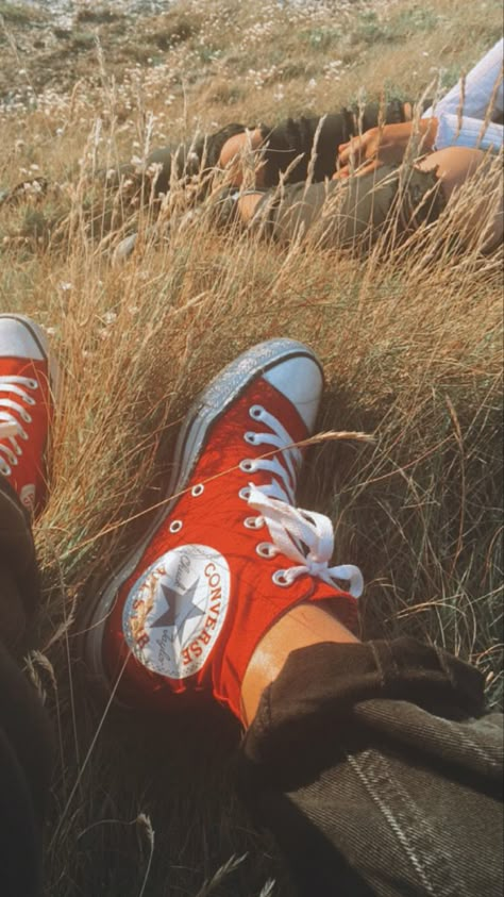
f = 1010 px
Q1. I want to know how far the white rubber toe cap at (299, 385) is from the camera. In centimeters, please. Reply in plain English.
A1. The white rubber toe cap at (299, 385) appears at a camera distance of 70.6 cm.

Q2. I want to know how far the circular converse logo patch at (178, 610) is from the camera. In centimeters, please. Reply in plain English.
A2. The circular converse logo patch at (178, 610) appears at a camera distance of 56.2 cm.

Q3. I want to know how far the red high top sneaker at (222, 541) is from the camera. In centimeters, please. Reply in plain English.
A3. The red high top sneaker at (222, 541) appears at a camera distance of 59.5 cm.

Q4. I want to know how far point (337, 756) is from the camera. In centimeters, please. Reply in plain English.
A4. Point (337, 756) appears at a camera distance of 45.8 cm.

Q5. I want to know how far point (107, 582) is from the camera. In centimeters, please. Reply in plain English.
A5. Point (107, 582) appears at a camera distance of 59.0 cm.

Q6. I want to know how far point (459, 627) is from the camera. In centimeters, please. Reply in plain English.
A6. Point (459, 627) appears at a camera distance of 62.9 cm.

